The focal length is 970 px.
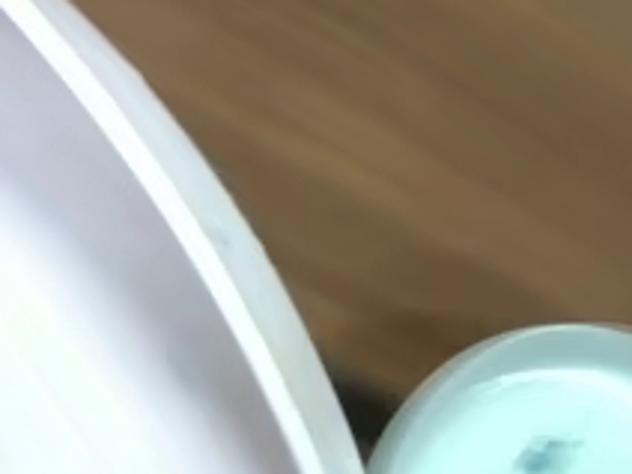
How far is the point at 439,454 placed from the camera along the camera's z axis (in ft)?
1.056

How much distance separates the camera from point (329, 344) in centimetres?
35.5

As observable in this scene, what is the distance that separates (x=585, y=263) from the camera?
1.407 ft

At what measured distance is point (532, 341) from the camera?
33.3 cm

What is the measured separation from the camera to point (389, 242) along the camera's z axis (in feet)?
1.279

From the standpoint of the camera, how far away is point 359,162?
0.405 meters

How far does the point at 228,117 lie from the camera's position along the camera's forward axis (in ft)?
1.276

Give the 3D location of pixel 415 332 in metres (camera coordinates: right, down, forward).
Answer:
(0.039, 0.037, 0.373)

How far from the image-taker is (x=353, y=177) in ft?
1.311

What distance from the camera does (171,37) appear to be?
398 millimetres
